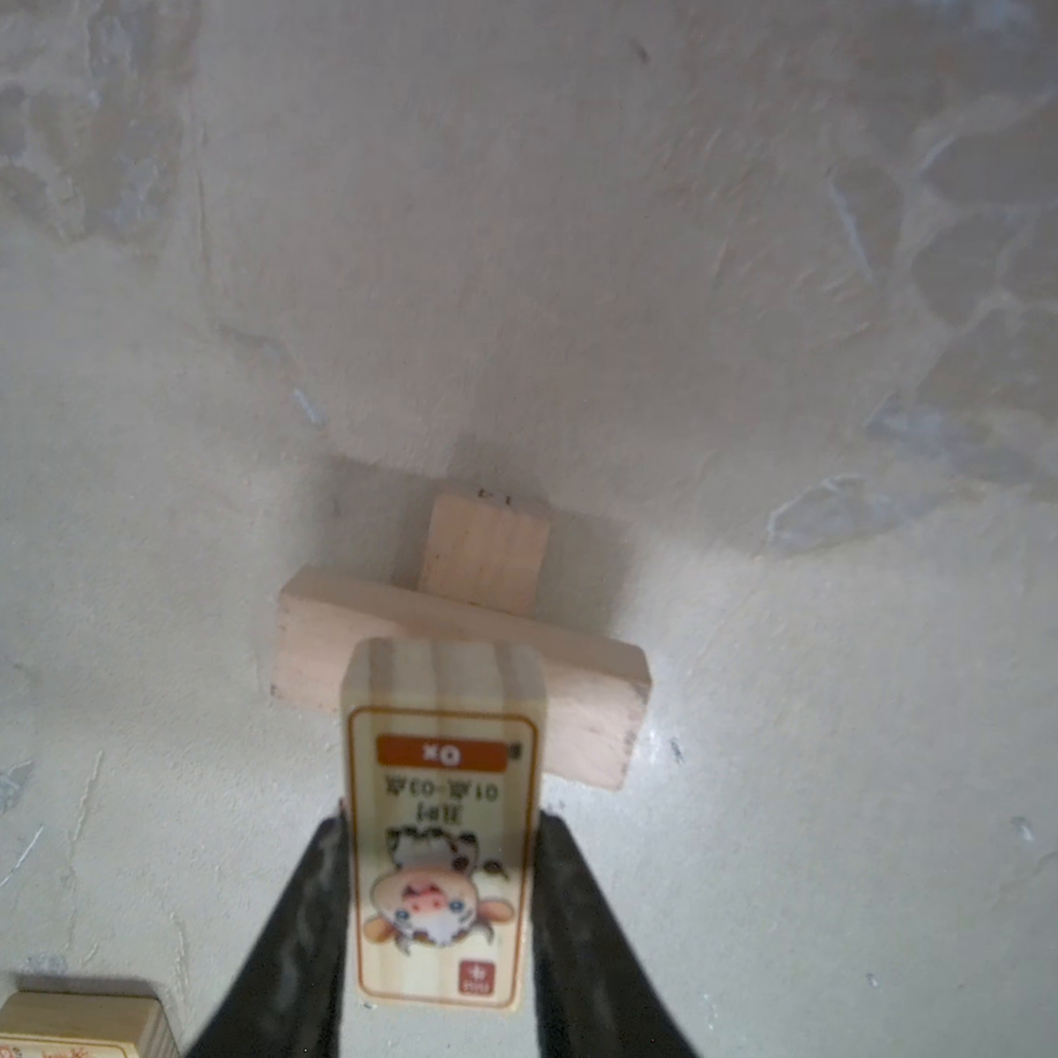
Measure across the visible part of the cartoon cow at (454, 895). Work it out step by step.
Real size ≈ 2.0 cm
Opposite edges: (375, 883), (511, 904)
Apparent size = √((511 - 375)² + (904 - 883)²) = 138 px
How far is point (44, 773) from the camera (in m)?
0.185
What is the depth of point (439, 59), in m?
0.116
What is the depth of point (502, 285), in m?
0.125
